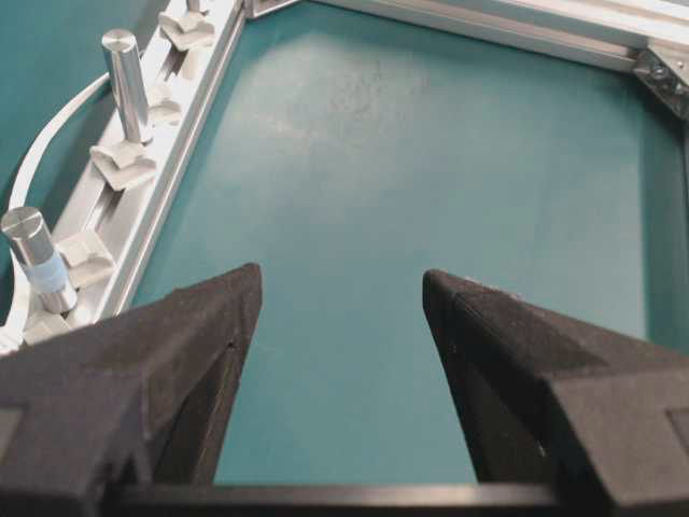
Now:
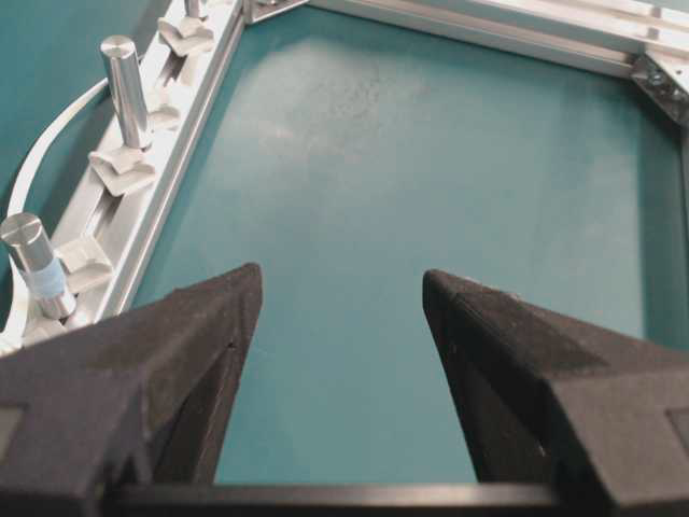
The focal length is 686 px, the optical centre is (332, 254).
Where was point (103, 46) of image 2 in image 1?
[104, 40]
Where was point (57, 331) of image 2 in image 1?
[58, 326]
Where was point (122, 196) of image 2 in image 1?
[123, 191]
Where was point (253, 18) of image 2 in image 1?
[254, 13]
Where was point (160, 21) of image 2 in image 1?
[161, 15]
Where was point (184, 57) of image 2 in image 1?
[185, 52]
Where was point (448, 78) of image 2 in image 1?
[449, 73]
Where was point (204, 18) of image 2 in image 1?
[204, 13]
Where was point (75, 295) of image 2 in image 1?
[77, 289]
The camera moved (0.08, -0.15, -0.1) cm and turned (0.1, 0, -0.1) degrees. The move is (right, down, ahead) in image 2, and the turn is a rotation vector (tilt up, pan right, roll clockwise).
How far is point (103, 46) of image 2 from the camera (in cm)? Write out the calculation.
Match in image 1: (104, 40)
Lens distortion: small
With the camera's turn undone = (104, 40) rotated by (-0.1, 0, 0.1) degrees = (104, 41)
Shift in y = 41 - 46 = -5 px, too small to triangulate
Depth by eye ≈ 23.7 cm
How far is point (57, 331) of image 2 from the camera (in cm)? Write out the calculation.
Match in image 1: (58, 326)
Lens distortion: small
With the camera's turn undone = (58, 326) rotated by (-0.1, 0, 0.1) degrees = (58, 327)
Shift in y = 327 - 331 = -4 px, too small to triangulate
Depth by eye ≈ 23.7 cm
